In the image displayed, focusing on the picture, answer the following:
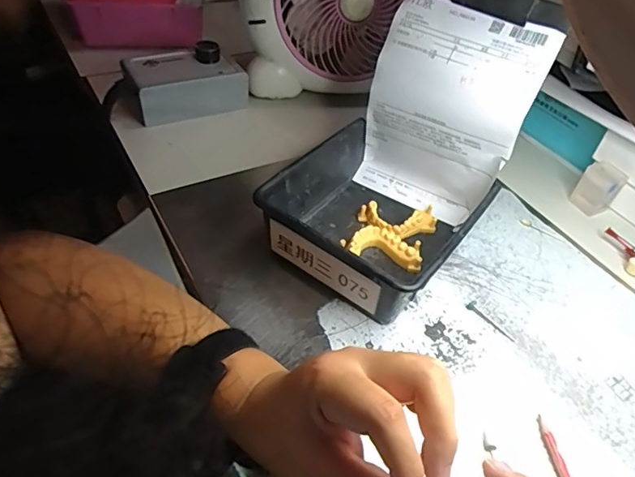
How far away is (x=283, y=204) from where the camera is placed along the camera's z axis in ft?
1.431

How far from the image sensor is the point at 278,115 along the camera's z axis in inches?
25.07

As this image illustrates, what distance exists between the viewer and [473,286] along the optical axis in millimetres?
445

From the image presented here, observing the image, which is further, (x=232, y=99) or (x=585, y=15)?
(x=232, y=99)

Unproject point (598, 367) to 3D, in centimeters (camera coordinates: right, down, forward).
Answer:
(23.5, 10.8, 39.2)

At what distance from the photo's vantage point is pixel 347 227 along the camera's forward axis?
19.01 inches

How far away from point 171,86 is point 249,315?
310mm

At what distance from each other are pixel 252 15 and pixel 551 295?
448 millimetres

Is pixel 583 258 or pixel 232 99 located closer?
pixel 583 258

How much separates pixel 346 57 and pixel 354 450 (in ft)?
1.711

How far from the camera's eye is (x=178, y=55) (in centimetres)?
59.9

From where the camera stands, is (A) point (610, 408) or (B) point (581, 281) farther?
(B) point (581, 281)

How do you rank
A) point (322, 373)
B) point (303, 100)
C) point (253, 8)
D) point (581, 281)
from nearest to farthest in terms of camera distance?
point (322, 373) → point (581, 281) → point (253, 8) → point (303, 100)

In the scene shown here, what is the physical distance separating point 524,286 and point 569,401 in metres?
0.116

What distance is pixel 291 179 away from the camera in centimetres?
44.0

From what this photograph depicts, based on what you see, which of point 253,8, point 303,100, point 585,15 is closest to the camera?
point 585,15

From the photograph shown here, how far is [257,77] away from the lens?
0.610m

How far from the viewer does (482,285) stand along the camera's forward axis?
447 millimetres

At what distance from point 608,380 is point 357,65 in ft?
1.556

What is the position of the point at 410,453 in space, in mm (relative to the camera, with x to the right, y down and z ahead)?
(42, 96, 213)

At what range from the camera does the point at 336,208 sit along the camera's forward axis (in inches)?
19.79

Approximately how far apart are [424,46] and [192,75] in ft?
0.921

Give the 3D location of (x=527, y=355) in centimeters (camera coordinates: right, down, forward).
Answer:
(17.6, 9.8, 39.4)
